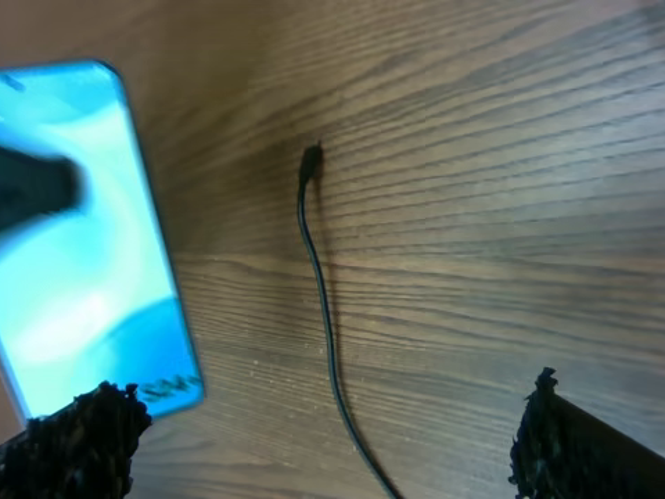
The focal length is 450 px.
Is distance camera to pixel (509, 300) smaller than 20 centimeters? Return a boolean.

False

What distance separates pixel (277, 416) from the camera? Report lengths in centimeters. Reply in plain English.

Pixel (277, 416) appears at a camera distance of 34.5 centimeters.

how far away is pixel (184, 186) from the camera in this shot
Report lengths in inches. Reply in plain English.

In this image, the depth of pixel (184, 186) is roughly 14.8 inches.

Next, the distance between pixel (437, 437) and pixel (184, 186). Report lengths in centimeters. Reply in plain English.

Going straight from pixel (437, 437) to pixel (184, 186) covers 27.1 centimeters.

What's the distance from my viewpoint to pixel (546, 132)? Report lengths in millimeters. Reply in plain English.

The distance from the camera to pixel (546, 132) is 225 millimeters.

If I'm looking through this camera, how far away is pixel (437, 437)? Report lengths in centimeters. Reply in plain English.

The camera is separated from pixel (437, 437) by 27.4 centimeters.

